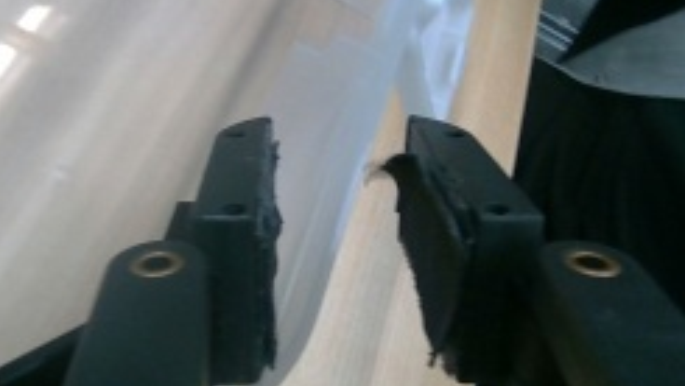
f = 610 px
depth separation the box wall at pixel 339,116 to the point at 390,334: 8.4 cm
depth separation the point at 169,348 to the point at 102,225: 14.2 cm
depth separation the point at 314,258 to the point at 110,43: 11.5 cm
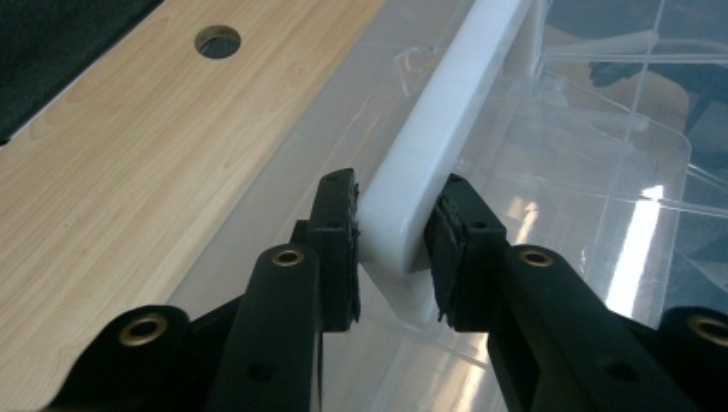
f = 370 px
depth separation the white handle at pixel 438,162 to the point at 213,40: 31.5 cm
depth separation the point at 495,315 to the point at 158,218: 25.1 cm
